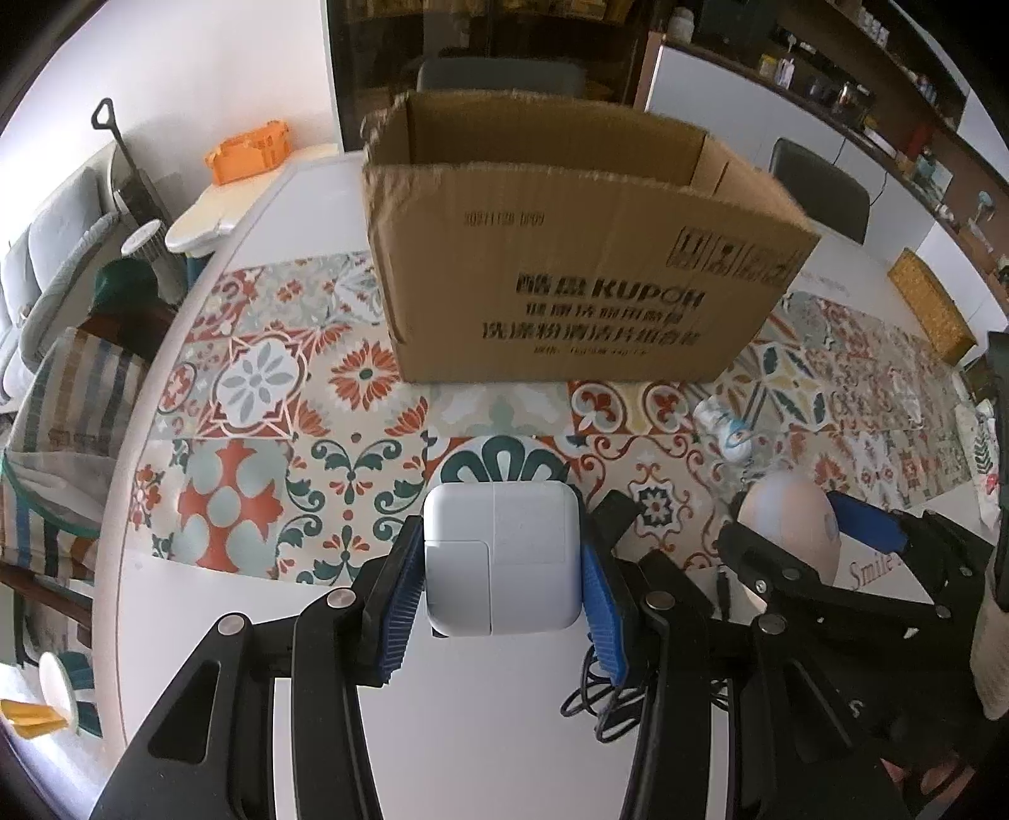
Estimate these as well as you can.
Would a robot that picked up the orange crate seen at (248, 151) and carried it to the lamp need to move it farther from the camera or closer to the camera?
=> closer
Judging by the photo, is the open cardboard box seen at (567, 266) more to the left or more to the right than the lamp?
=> left
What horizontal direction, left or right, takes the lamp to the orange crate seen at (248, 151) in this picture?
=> left
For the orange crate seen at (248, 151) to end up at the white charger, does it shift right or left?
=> right
